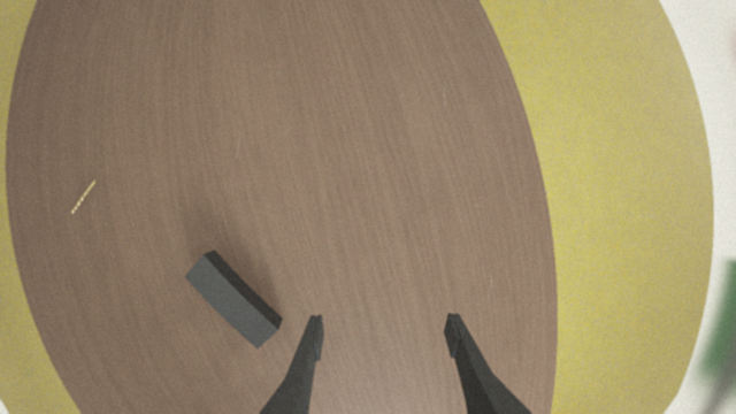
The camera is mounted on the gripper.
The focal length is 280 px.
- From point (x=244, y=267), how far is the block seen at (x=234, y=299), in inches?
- 1.2 in
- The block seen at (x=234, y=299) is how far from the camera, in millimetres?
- 185 mm
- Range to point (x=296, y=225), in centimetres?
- 21.3 cm
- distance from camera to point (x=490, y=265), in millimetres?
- 237 mm
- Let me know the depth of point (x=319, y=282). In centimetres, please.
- 21.6 cm
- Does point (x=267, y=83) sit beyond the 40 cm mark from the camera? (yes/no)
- no
